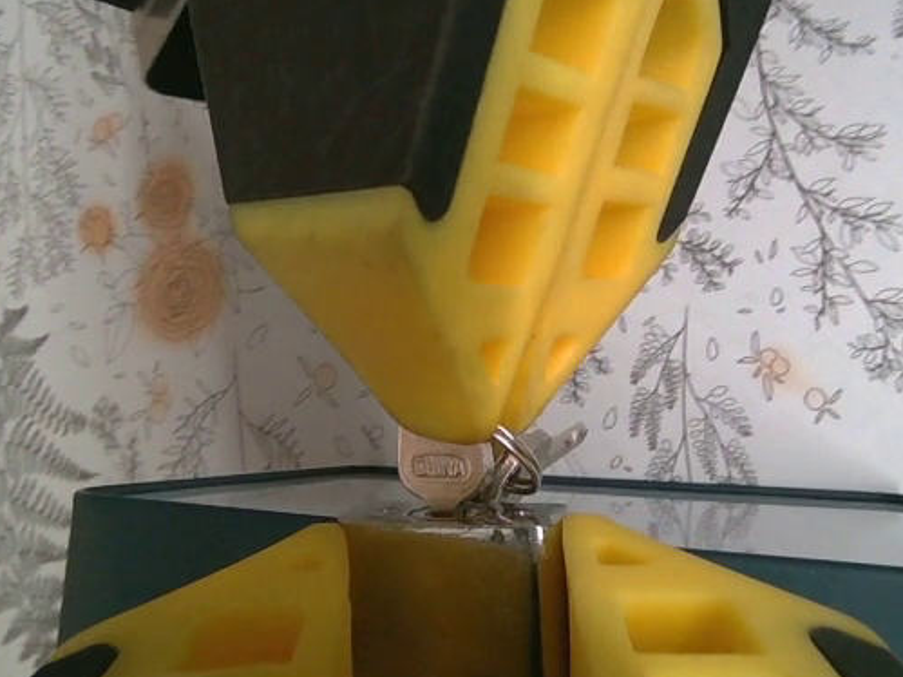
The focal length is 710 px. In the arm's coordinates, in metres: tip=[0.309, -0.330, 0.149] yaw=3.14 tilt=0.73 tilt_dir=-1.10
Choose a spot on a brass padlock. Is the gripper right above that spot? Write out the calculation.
Brass padlock: at (442, 623)
Spot straight below the gripper: (461, 557)
Error right in the picture ≈ 0.003 m
Error up in the picture ≈ -0.005 m
Picture right, in the arm's axes = (cos(yaw), sin(yaw)) = (cos(3.14), sin(3.14)) = (-1.000, 0.002)
Picture up, in the arm's axes = (-sin(yaw), cos(yaw)) = (-0.002, -1.000)
Move = error right · picture right + error up · picture up = 0.003 · (-1.000, 0.002) + (-0.005) · (-0.002, -1.000) = (-0.003, 0.005) m
Target = tip + move = (0.309, -0.330) + (-0.003, 0.005) = (0.306, -0.325) m
Distance to move = √((-0.003)² + 0.005²) = 0.006 m
Lined up (within 0.02 m)? 0.006 < 0.02, so yes
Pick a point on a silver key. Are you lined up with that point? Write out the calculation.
Silver key: at (446, 469)
Spot straight below the gripper: (461, 557)
Error right in the picture ≈ 0.001 m
Error up in the picture ≈ 0.012 m
Picture right, in the arm's axes = (cos(yaw), sin(yaw)) = (cos(3.14), sin(3.14)) = (-1.000, 0.002)
Picture up, in the arm's axes = (-sin(yaw), cos(yaw)) = (-0.002, -1.000)
Move = error right · picture right + error up · picture up = 0.001 · (-1.000, 0.002) + 0.012 · (-0.002, -1.000) = (-0.001, -0.012) m
Target = tip + move = (0.309, -0.330) + (-0.001, -0.012) = (0.308, -0.342) m
Distance to move = √((-0.001)² + (-0.012)²) = 0.012 m
Lined up (within 0.02 m)? 0.012 < 0.02, so yes
